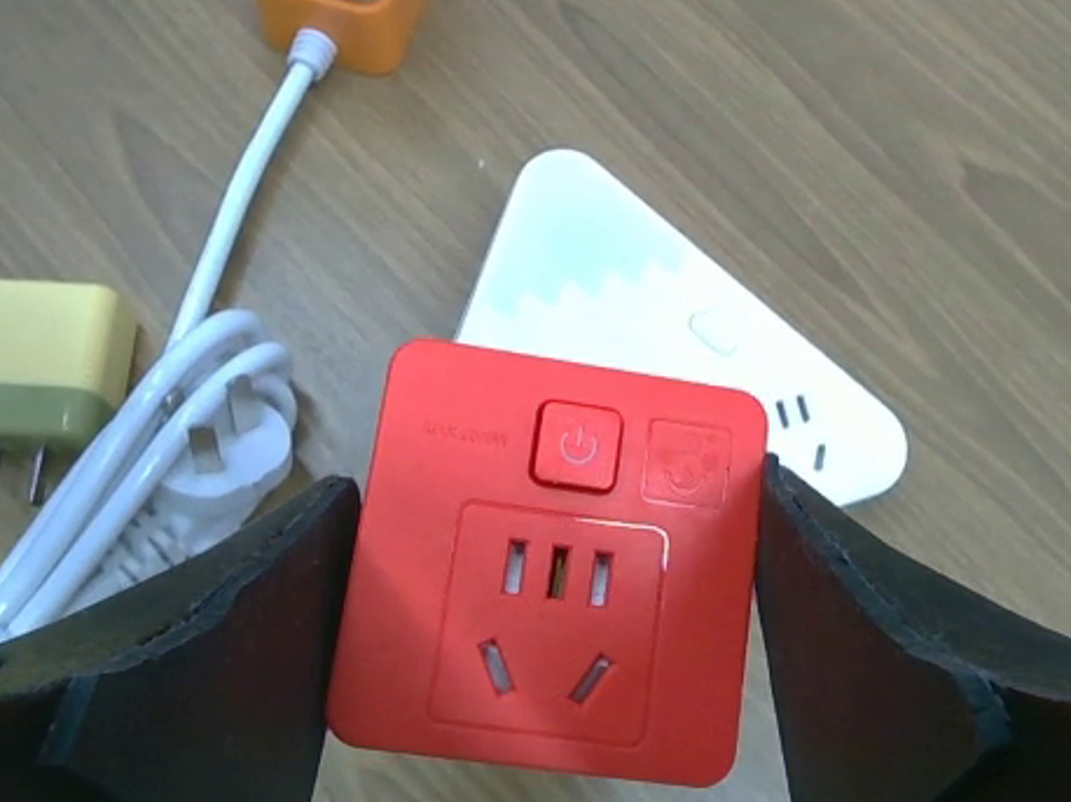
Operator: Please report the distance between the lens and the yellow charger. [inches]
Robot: Its depth is about 10.0 inches.
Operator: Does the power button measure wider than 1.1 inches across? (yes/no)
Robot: No.
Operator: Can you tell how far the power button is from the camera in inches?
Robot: 5.4 inches or so.
